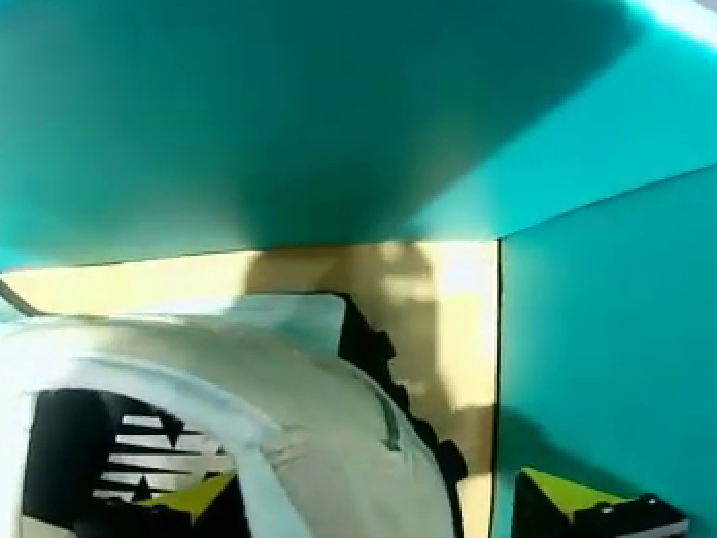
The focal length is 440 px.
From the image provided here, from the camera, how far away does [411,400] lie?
157 millimetres

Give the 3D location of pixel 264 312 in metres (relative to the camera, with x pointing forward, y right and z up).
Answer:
(0.148, -0.032, -0.014)

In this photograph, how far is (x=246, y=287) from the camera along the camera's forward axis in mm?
151

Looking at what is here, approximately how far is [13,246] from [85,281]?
4.3 centimetres

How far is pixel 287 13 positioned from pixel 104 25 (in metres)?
0.017

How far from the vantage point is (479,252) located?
0.163m

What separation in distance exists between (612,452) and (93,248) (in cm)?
16.2

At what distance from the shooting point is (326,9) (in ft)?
0.111

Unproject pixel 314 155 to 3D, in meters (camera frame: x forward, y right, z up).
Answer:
(0.070, -0.007, 0.019)

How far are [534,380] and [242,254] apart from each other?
0.361 feet

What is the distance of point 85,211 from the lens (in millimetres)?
85

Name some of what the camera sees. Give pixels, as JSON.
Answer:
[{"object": "beige shoe", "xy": [293, 444]}]

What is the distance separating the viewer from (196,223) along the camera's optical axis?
10.8 cm

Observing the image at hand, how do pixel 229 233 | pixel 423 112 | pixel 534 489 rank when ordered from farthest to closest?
1. pixel 229 233
2. pixel 534 489
3. pixel 423 112

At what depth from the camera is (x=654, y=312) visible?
81 mm

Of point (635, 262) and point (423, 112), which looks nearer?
point (423, 112)

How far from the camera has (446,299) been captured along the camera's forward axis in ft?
0.526

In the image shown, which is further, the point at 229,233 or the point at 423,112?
the point at 229,233
